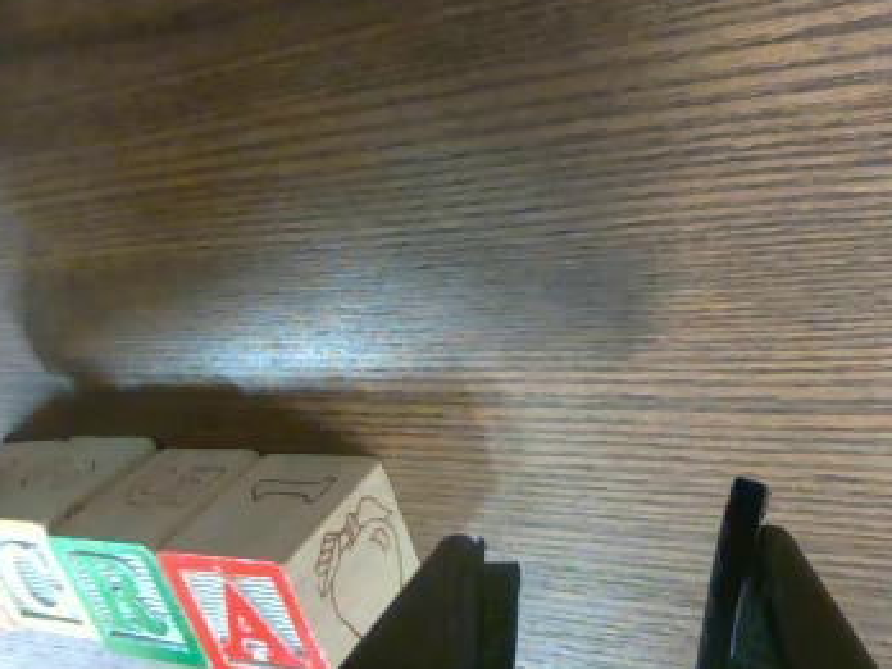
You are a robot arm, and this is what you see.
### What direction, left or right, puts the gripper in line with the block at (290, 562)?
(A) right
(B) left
(B)

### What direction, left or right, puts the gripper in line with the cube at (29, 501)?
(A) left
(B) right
(A)

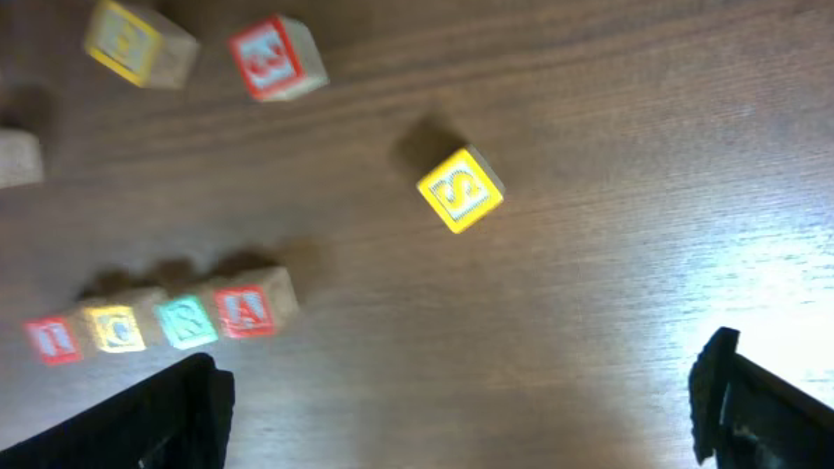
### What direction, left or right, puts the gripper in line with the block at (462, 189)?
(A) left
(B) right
(B)

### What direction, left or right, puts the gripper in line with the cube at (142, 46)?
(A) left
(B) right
(A)

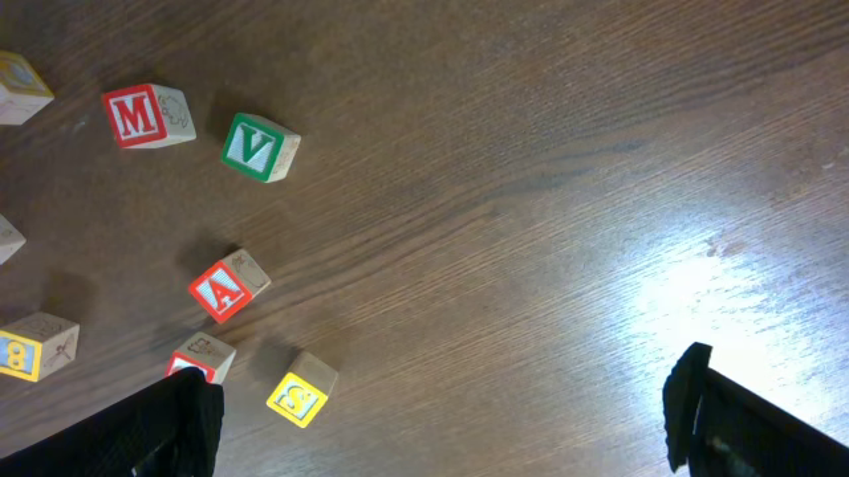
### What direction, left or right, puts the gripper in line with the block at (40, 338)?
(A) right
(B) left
(B)

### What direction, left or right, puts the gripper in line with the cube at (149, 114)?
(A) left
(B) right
(A)

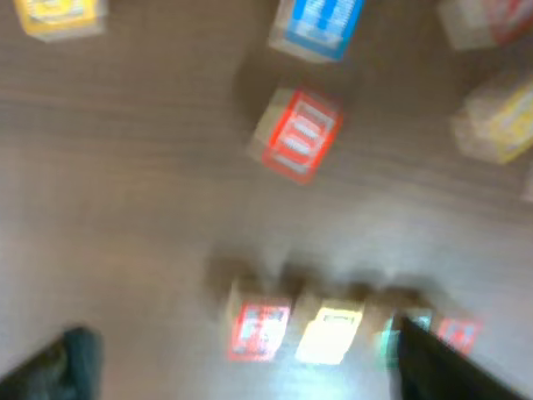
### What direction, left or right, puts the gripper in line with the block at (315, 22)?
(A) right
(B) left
(A)

